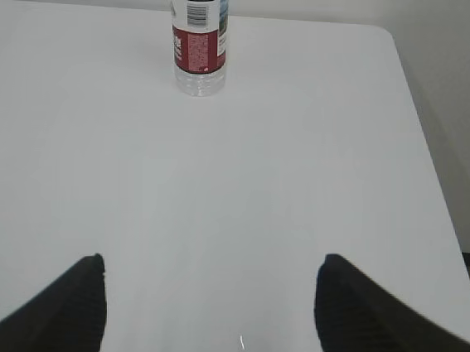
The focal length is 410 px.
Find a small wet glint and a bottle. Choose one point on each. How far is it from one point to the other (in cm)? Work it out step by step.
Small wet glint: at (242, 346), depth: about 32.4 cm
Bottle: at (200, 46), depth: about 45.3 cm
Gap in the image plane: about 28.4 cm
Depth gap = 45.3 - 32.4 = 12.9 cm
Total distance = sqrt(gap in the image plane^2 + depth gap^2) = sqrt(28.4^2 + 12.9^2) = 31.2 cm
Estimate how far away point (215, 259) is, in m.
0.369
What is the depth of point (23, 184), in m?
0.416
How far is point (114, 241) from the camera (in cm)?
37.8
